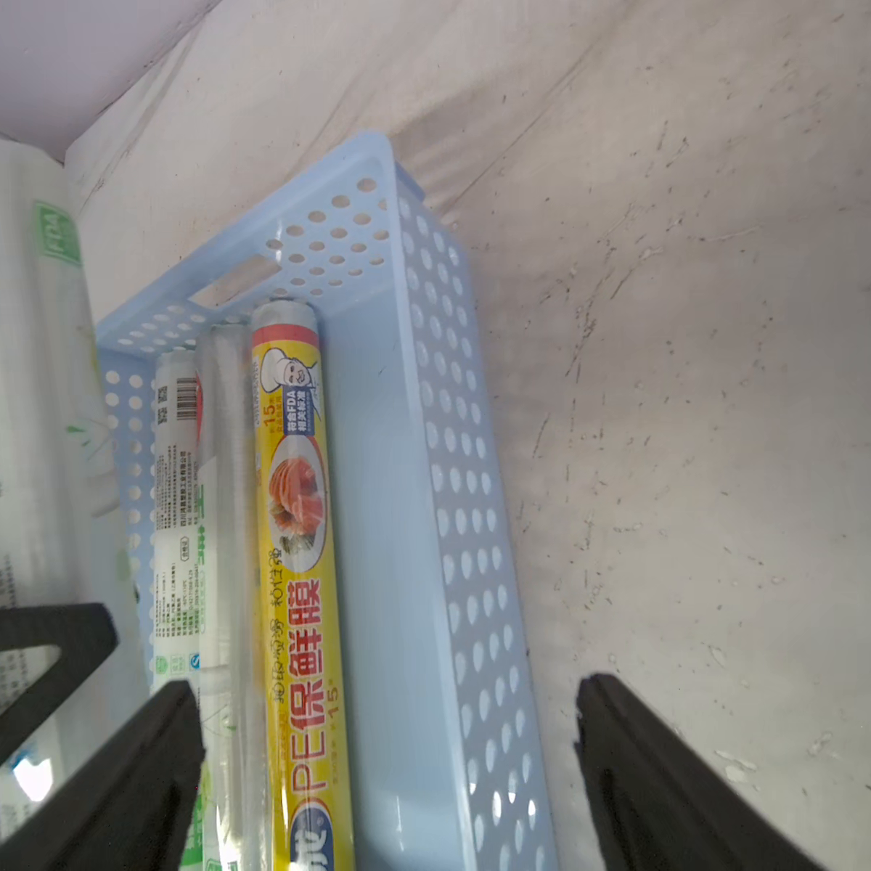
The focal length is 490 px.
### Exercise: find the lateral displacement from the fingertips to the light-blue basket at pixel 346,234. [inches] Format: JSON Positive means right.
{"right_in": -0.8}

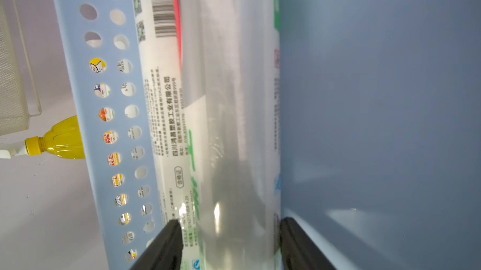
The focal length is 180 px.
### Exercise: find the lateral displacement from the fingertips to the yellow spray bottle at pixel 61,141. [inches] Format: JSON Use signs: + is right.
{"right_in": -12.2}

